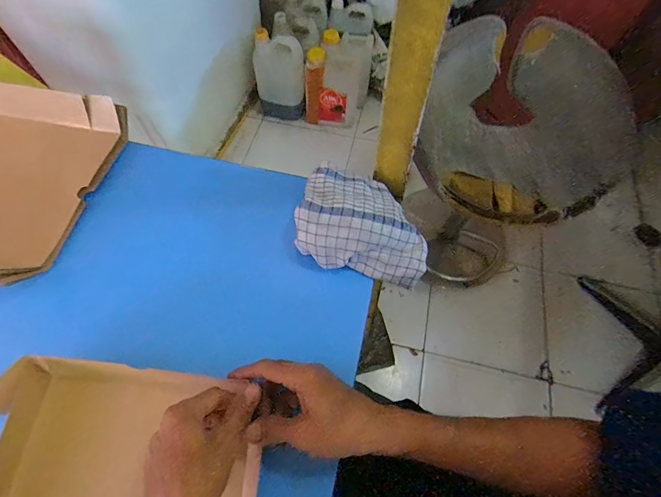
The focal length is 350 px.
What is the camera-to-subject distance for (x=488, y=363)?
1145mm

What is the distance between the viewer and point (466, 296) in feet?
4.126

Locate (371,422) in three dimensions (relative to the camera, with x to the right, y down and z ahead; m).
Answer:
(0.036, 0.151, 0.301)

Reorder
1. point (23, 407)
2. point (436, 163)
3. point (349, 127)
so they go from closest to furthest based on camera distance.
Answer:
point (23, 407), point (436, 163), point (349, 127)

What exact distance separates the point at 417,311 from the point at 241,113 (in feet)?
3.406

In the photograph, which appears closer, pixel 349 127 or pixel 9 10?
pixel 9 10

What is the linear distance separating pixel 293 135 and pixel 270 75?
9.63 inches

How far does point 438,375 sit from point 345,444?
0.937m

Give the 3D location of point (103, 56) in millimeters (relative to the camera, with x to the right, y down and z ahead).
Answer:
(-606, -512, 925)

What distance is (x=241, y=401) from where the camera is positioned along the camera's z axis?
0.318 meters

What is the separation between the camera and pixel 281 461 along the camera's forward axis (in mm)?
332

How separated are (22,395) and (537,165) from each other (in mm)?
954

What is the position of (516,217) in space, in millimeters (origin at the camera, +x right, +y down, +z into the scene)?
(468, -78, 870)

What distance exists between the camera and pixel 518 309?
1246 millimetres

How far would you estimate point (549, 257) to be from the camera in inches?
51.07

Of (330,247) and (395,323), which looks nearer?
(330,247)

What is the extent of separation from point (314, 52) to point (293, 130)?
314 mm

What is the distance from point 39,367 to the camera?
1.152 feet

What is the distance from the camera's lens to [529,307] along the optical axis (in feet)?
4.101

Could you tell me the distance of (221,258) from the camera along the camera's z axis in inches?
25.88

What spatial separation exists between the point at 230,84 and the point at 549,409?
1577 millimetres

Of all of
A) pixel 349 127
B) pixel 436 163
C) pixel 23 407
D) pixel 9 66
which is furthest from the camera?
pixel 349 127

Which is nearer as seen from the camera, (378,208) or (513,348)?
(378,208)
